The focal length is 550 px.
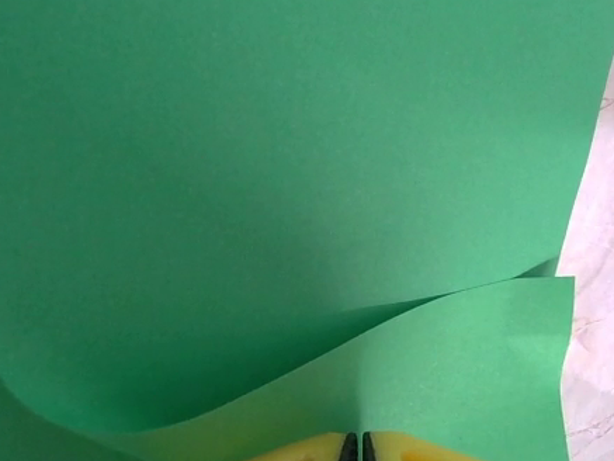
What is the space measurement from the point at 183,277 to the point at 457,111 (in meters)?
0.04

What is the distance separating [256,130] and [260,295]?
21mm

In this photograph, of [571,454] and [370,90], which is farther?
[571,454]

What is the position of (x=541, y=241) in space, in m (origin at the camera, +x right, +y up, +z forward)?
(0.044, -0.002, 0.100)

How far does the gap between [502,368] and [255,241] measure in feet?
0.21

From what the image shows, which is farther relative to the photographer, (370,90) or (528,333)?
(528,333)

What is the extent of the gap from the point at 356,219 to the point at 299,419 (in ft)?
0.10

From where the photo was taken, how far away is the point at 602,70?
0.09 metres

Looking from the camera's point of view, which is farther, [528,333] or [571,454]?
[571,454]

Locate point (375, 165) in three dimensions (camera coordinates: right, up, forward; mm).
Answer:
(9, 9, 74)

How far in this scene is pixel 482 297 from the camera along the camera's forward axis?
0.10m

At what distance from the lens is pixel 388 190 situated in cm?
7.6

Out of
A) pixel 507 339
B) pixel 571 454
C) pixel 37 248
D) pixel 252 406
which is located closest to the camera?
pixel 37 248

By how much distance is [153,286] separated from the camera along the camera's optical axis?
0.06 m

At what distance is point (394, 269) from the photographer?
0.08 metres

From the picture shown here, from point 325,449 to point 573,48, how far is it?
0.241 feet

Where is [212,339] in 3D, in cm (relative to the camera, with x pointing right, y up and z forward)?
(-1.2, -1.4, 7.0)

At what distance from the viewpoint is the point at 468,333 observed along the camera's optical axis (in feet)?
0.32

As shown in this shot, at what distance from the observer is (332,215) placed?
0.240 ft

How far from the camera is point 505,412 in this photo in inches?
4.44

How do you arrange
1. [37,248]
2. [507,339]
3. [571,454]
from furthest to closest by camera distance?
[571,454], [507,339], [37,248]

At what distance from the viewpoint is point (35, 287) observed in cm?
5.7

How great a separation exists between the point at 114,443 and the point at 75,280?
23mm
